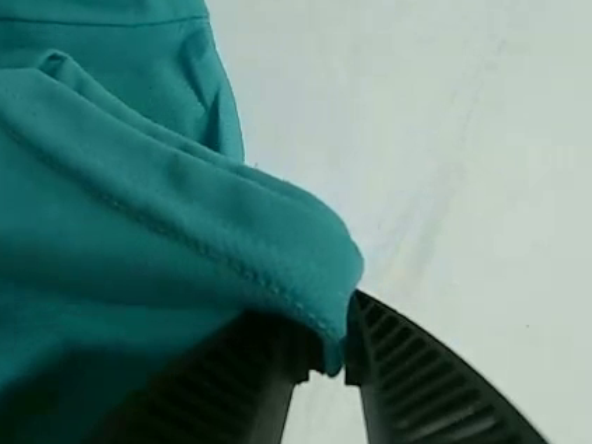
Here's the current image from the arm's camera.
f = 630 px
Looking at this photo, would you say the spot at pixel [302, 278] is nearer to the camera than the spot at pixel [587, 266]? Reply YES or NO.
YES.

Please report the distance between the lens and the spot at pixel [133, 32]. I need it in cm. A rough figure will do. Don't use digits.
Eighteen centimetres.

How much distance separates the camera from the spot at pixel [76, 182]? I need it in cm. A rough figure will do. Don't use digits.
Fourteen centimetres.

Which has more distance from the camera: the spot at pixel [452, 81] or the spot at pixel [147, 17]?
The spot at pixel [452, 81].

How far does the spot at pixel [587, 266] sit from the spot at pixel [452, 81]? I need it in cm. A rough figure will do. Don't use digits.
Nine centimetres.

